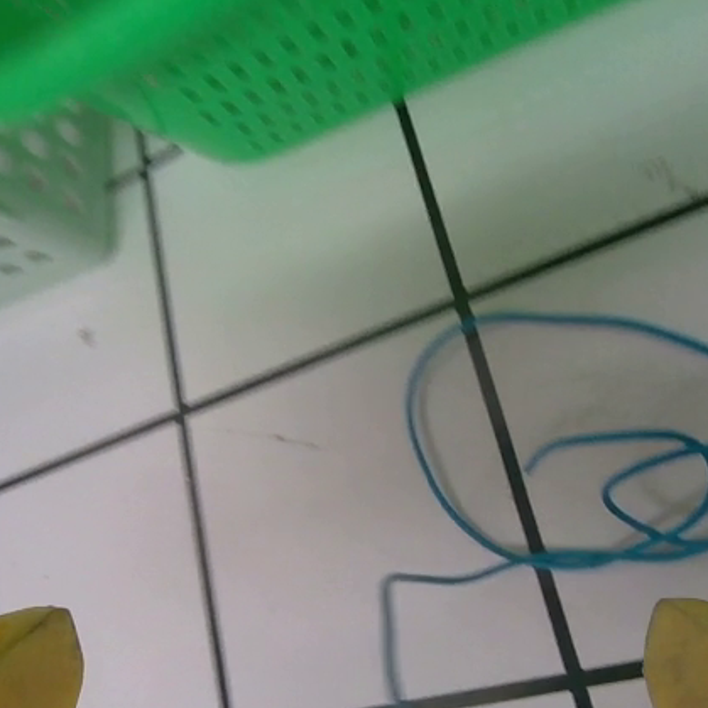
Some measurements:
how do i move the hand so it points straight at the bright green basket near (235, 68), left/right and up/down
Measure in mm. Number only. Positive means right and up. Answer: [-29, 71]
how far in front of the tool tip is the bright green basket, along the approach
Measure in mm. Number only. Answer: 112
